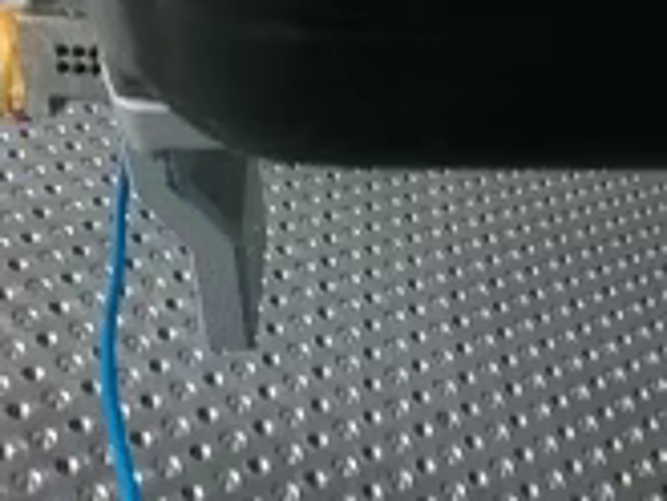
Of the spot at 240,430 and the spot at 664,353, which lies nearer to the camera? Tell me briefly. I'd say the spot at 240,430.
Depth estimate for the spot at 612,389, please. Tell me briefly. I'd estimate 51 cm.
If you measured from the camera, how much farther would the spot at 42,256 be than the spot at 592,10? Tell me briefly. Close to 40 cm.
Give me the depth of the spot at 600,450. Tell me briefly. That's 48 cm.
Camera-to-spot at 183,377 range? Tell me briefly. 44 cm, roughly.
